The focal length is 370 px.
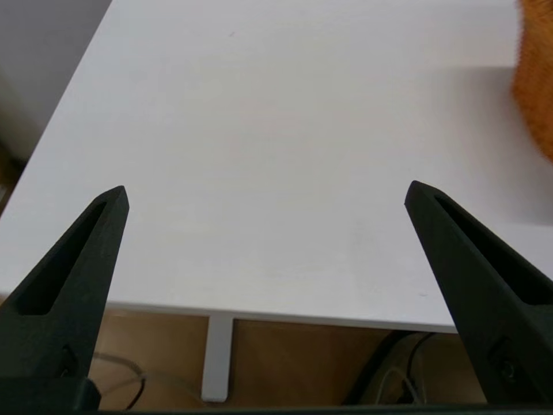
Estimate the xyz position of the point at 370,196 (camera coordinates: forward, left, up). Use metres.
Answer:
(0.335, -0.081, 0.010)

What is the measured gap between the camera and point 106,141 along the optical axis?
35.8 centimetres

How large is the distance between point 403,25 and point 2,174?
117.0 cm

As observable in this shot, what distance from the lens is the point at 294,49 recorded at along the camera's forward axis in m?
0.451

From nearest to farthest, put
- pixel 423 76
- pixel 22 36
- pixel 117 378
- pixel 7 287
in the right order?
pixel 7 287
pixel 423 76
pixel 22 36
pixel 117 378

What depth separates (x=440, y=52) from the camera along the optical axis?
0.456m

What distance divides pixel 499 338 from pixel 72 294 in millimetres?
91

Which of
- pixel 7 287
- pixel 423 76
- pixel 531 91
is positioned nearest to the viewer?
pixel 7 287

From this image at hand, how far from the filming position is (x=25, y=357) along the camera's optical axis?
0.195 feet

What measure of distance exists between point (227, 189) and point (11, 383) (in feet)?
0.925

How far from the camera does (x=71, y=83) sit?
1.328 feet

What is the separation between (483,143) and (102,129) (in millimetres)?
378

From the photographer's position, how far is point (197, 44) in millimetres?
451

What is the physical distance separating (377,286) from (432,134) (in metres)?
0.178

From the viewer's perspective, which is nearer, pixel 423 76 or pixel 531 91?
pixel 531 91

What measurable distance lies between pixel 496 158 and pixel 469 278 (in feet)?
1.059

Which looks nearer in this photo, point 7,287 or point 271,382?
point 7,287

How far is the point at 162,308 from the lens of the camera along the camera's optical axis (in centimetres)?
27.4

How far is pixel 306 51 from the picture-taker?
17.72 inches

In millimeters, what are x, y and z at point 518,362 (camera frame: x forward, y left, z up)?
(77, -48, -31)

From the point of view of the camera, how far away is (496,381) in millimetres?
84

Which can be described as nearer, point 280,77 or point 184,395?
point 280,77

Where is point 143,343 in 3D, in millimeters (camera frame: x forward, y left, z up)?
(877, 325, -333)
